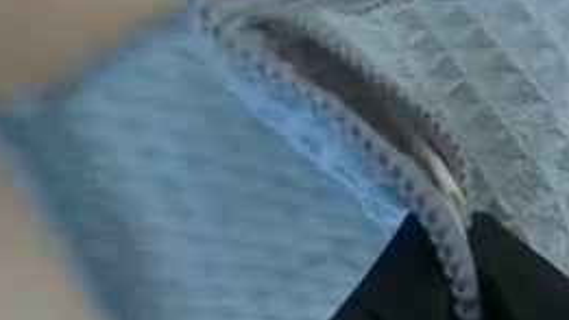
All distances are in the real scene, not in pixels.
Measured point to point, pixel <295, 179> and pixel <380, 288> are 8.0 centimeters apart.
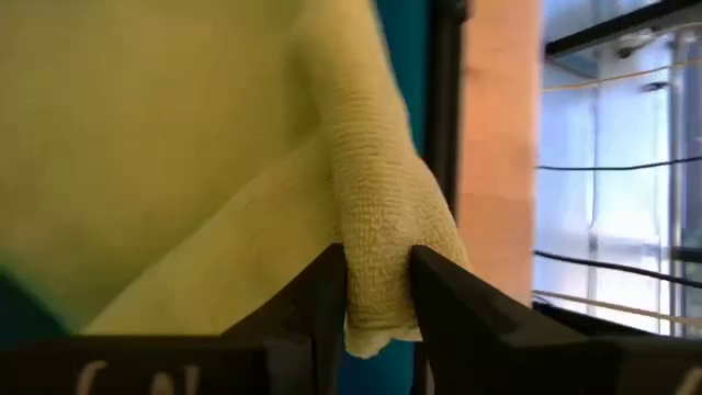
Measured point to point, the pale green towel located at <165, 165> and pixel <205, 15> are 7.1 centimeters apart.
